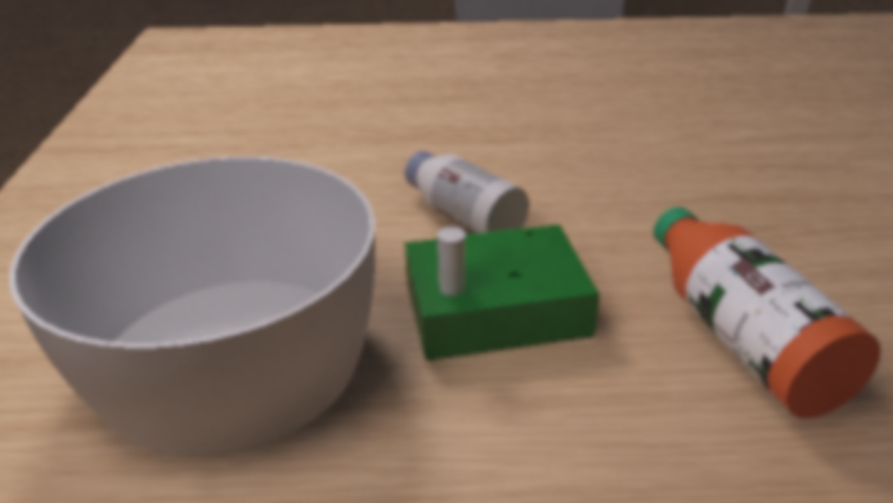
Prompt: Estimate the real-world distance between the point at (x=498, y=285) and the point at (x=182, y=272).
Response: around 8.3 inches

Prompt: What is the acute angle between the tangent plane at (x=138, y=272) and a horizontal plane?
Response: around 76°

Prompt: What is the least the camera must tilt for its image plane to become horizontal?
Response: around 57°

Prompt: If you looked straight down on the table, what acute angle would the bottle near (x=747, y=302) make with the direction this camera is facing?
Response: around 17°

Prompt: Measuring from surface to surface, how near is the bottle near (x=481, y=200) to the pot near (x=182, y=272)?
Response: around 4.1 inches

